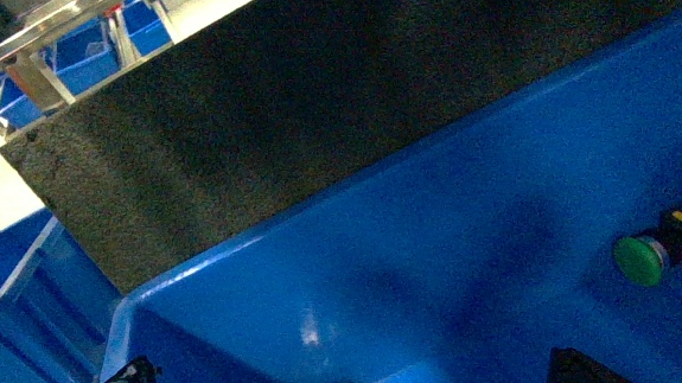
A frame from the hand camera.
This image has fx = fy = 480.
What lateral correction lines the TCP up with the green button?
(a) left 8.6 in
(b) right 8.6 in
(b)
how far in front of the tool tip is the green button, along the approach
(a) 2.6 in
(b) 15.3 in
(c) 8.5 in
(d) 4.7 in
(c)
